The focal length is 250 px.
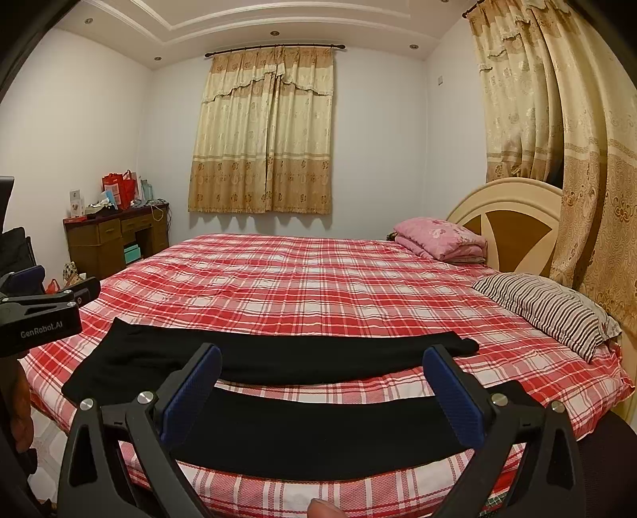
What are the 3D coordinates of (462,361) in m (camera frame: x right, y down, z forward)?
(0.286, 0.176, 0.413)

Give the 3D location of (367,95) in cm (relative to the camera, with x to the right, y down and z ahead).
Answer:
(49.4, -187.5, 203.6)

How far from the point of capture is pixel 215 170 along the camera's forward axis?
2.23m

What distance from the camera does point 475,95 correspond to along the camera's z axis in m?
1.20

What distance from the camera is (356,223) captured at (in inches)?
97.23

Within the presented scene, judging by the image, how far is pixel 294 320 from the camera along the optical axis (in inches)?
23.94

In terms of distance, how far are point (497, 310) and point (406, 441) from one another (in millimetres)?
654

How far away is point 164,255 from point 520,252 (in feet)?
5.99

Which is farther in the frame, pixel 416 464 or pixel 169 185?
pixel 169 185

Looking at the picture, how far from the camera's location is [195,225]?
8.072 feet

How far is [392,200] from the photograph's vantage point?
238.7cm

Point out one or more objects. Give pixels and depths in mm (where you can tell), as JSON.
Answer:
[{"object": "folded pink blanket", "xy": [438, 239], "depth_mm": 1249}, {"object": "striped pillow", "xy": [546, 307]}, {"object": "headboard", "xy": [514, 223], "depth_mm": 1001}]

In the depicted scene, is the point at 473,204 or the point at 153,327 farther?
the point at 473,204

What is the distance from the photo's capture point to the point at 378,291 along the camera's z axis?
31.93 inches

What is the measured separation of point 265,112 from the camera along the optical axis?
6.645 ft

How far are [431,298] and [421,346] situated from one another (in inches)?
13.25

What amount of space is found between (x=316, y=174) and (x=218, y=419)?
91.19 inches

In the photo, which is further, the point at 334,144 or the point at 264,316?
the point at 334,144
